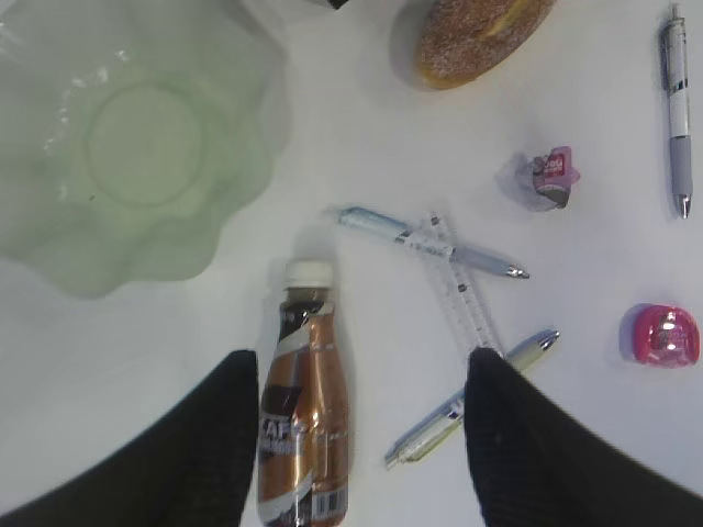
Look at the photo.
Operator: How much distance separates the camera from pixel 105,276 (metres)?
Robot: The depth is 0.386 m.
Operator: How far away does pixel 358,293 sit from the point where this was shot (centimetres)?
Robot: Estimated at 38.7 cm.
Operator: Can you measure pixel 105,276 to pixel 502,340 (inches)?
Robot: Somewhere around 11.1 in.
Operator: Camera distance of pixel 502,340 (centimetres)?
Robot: Roughly 37.7 cm.
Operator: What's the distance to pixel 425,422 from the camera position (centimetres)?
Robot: Looks like 37.7 cm.
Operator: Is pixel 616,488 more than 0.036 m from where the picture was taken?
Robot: yes
